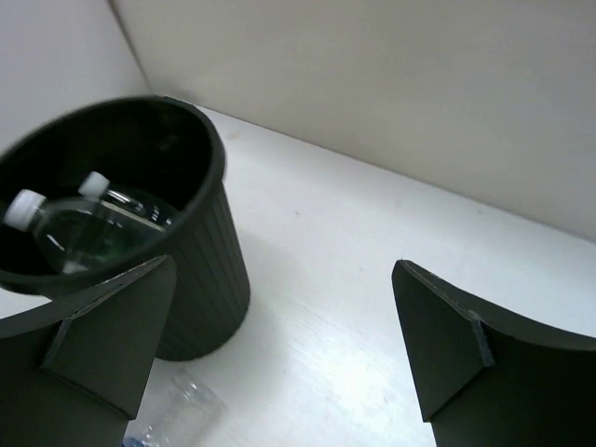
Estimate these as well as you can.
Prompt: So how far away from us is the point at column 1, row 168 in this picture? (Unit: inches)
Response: around 15 in

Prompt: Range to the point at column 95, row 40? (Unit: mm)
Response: around 748 mm

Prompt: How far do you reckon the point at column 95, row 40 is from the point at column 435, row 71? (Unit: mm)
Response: around 684 mm

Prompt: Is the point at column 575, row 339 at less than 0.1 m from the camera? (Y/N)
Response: Y

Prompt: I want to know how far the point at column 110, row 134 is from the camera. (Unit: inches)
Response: around 17 in

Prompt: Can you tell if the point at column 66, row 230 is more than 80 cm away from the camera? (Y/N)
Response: N

